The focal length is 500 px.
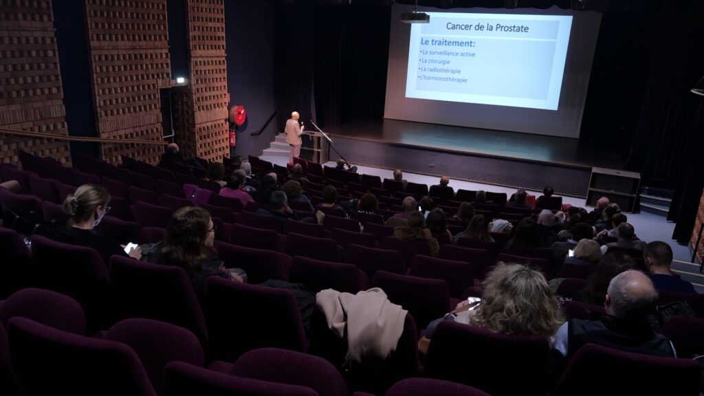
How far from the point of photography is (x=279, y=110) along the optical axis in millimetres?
14156

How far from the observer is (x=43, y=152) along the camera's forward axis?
25.7ft

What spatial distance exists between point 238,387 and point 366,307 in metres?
0.84

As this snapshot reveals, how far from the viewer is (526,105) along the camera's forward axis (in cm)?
1274

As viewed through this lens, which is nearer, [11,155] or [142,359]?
[142,359]

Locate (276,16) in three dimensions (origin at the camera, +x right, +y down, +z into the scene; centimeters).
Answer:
(-206, -492, 1345)

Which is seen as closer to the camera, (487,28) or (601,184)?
(601,184)

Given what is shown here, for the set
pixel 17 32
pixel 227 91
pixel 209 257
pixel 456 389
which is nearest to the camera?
pixel 456 389

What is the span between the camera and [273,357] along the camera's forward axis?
6.19 ft

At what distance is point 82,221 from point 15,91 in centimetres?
544

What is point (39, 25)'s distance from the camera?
7465mm

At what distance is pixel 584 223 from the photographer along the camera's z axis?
19.5 feet

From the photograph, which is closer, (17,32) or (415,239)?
(415,239)

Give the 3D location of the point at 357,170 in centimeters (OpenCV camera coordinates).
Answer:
(15, -69, 1256)

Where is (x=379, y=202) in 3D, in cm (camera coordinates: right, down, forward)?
(44, 7, 796)

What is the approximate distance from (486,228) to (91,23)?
7326mm

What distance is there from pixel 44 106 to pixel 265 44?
6.63m

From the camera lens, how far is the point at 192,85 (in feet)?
35.3

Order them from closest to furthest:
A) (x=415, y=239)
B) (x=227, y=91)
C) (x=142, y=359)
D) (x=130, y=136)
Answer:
(x=142, y=359)
(x=415, y=239)
(x=130, y=136)
(x=227, y=91)

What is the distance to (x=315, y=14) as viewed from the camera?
13625 millimetres

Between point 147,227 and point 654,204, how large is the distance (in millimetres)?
10396

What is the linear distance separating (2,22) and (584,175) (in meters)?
10.9

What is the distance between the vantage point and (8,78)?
23.5 feet
